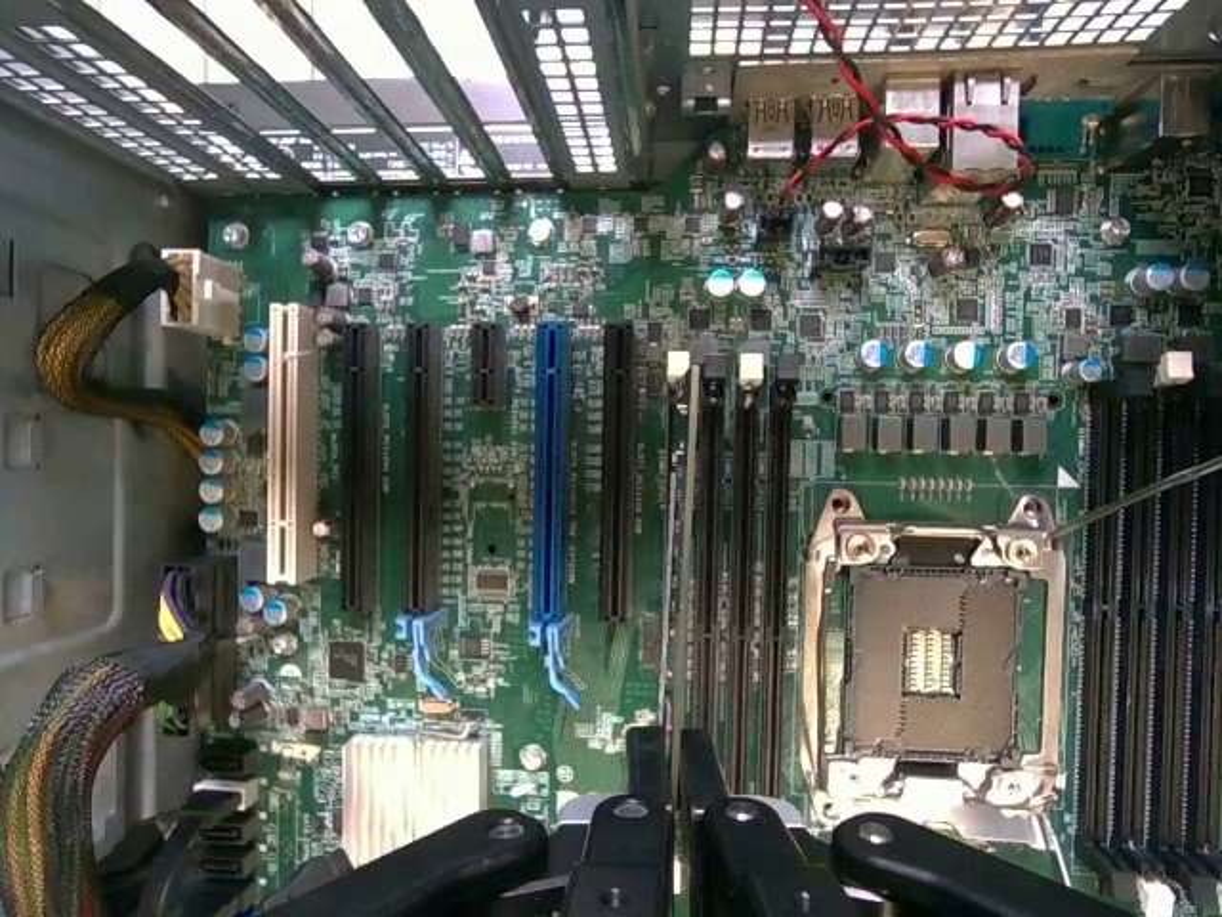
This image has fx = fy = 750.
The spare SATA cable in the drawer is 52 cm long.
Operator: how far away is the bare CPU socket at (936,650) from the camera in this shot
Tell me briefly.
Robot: 22.6 centimeters from the camera.
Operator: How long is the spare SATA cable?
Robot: 52 cm
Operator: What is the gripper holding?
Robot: A thin stick, likely a RAM module, seen edge-on
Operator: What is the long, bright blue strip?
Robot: It is an expansion card slot on the motherboard.
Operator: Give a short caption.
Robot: Robot gripper working over an open computer's motherboard
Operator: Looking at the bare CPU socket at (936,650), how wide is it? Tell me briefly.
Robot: Roughly 4.8 centimeters.
